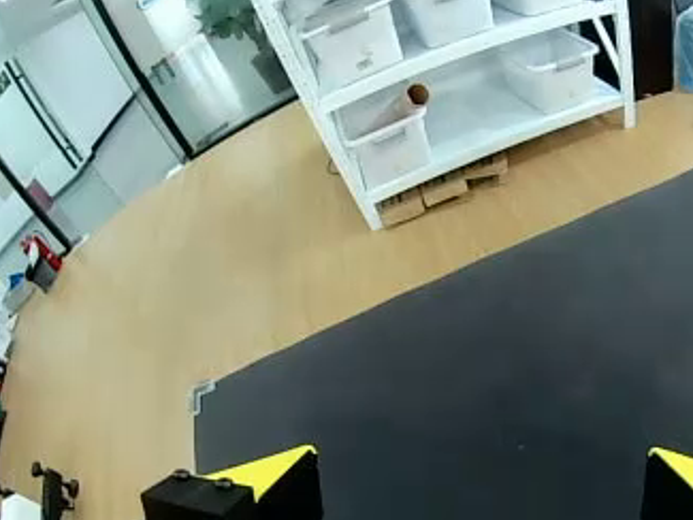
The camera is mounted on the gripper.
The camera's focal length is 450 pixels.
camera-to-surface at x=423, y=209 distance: 1.64 m.
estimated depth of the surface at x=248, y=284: 1.82 m.
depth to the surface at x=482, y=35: 1.24 m.
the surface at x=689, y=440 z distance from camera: 0.23 m.
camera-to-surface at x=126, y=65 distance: 2.49 m.
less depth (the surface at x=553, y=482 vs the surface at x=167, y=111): The surface at x=553, y=482.
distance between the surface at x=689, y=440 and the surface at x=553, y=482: 0.11 m.
